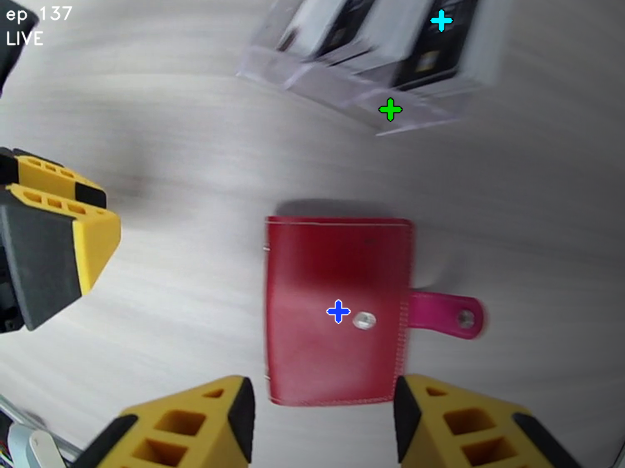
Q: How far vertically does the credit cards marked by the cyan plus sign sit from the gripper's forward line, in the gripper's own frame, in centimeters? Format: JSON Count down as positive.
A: {"down_cm": -10.3}
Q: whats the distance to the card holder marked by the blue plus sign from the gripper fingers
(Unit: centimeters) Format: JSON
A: {"answer_cm": 8.3}
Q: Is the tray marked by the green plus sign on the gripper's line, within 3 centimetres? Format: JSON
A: {"answer": false}
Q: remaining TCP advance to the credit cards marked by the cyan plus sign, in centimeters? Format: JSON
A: {"answer_cm": 9.2}
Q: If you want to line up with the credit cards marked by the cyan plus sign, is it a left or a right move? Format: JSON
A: {"answer": "right"}
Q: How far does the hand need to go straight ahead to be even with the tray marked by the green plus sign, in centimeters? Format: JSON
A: {"answer_cm": 14.1}
